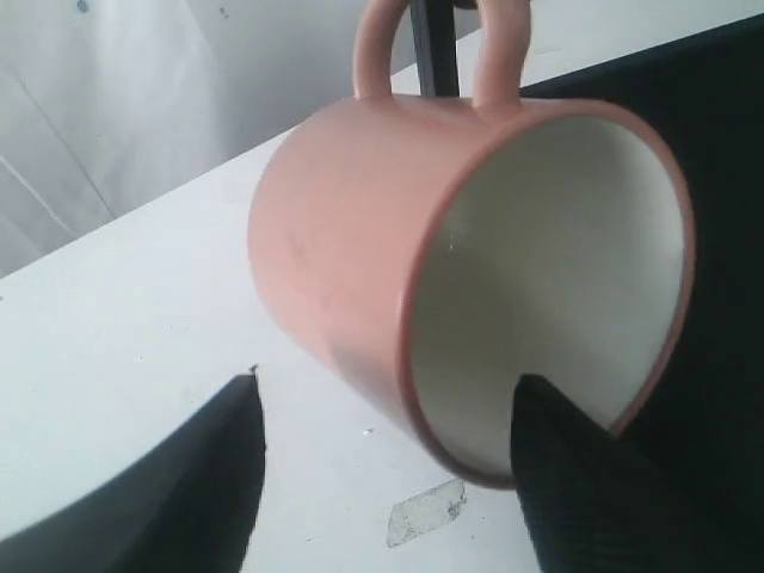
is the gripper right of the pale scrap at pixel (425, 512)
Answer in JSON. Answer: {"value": false}
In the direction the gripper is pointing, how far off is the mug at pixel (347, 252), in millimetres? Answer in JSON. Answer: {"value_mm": 8}
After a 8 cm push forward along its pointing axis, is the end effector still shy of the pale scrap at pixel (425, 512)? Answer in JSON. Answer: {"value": true}
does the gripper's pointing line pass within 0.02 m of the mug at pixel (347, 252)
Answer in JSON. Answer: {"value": false}
